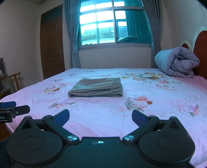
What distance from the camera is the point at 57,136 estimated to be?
0.056 m

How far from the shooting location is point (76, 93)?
0.525 metres

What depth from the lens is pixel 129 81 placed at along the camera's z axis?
72.3 cm

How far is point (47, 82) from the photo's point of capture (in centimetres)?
93.1

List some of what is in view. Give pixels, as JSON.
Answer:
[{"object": "chair", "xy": [16, 81]}]

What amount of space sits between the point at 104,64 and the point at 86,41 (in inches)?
29.04

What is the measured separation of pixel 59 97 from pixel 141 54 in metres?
1.779

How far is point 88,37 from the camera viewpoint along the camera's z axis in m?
2.015

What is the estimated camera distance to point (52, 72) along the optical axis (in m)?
2.349

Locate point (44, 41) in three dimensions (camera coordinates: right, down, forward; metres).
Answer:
(-1.615, -1.318, 2.091)

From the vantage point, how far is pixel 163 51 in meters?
1.024

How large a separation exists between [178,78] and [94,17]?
6.898 feet

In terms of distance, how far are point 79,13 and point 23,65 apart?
6.114 feet

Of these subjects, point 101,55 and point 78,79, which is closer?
point 78,79

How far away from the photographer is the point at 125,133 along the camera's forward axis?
0.842ft

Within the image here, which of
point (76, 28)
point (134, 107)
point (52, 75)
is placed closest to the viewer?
point (134, 107)

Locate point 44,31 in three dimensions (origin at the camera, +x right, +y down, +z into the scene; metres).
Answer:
(-1.615, -1.600, 1.989)

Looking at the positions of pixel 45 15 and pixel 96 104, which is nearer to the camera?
pixel 96 104
